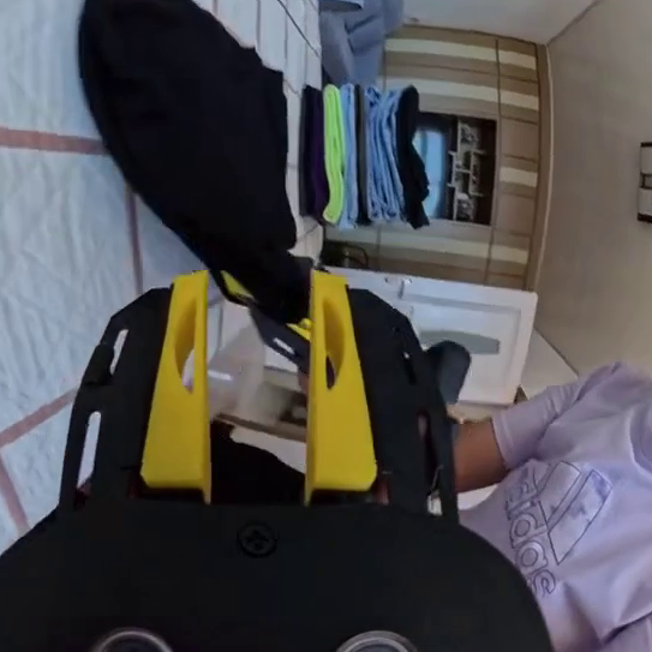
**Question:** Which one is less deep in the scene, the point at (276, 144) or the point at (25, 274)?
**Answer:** point at (25, 274)

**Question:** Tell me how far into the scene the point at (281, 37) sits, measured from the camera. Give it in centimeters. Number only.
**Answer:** 51.2

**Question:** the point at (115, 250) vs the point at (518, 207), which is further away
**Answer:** point at (518, 207)

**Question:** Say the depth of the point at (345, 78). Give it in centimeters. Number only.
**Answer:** 244.0

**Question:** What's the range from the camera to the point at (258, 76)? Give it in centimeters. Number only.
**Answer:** 40.9

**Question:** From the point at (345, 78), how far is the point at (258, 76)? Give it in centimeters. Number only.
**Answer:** 269.2

